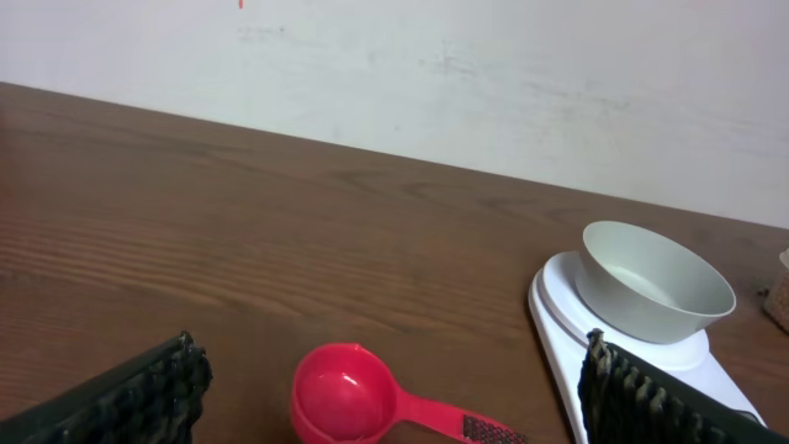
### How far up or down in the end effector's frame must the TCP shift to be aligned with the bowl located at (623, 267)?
13.4 cm down

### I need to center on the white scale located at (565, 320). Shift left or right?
right

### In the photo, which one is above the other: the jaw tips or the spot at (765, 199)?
the spot at (765, 199)

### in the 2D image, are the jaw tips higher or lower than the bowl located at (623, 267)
lower

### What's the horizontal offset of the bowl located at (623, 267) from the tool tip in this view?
21.5 cm right

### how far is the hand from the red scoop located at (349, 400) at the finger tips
approx. 17.7 cm

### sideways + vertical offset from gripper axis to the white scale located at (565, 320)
13.4 cm right, 13.8 cm down

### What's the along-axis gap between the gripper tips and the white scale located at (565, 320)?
approx. 18.2 cm

